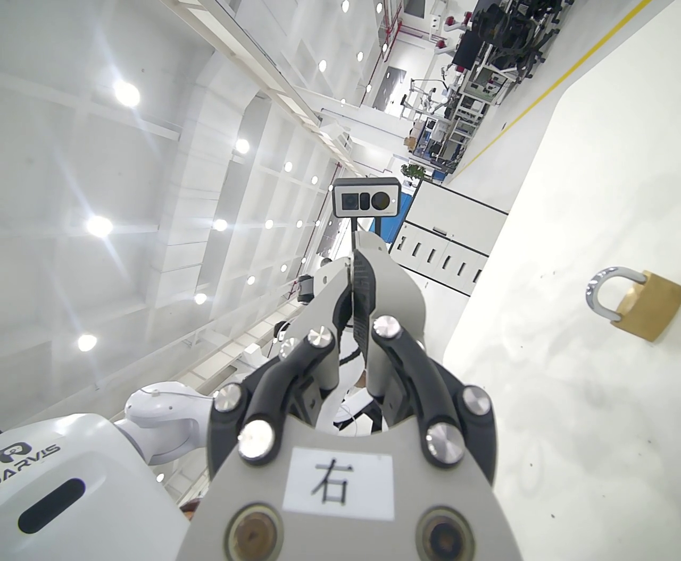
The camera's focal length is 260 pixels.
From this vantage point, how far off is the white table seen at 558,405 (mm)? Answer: about 224 millimeters
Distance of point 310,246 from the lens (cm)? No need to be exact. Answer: about 653 centimeters
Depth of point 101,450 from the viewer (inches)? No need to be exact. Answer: about 12 inches
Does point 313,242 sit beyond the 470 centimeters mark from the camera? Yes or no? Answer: yes
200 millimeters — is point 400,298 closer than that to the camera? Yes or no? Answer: yes
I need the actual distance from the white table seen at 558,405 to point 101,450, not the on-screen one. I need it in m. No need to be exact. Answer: about 0.54 meters
